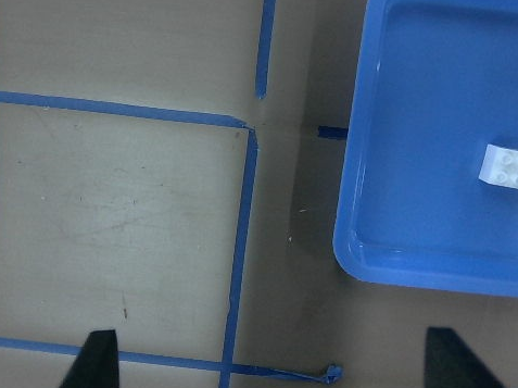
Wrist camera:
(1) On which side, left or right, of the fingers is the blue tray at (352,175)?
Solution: right
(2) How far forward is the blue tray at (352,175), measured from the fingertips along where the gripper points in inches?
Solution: 10.3
